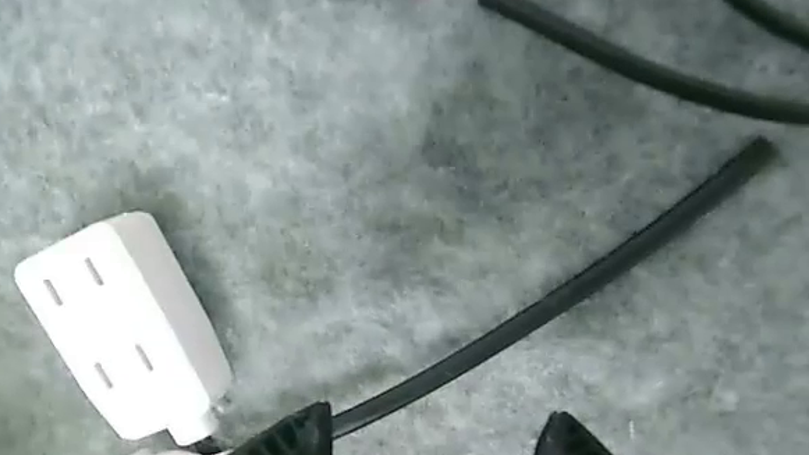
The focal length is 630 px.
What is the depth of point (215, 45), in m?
0.147
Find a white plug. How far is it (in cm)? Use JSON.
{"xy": [116, 306], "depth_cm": 14.9}
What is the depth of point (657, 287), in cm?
14.2
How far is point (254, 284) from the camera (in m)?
0.163
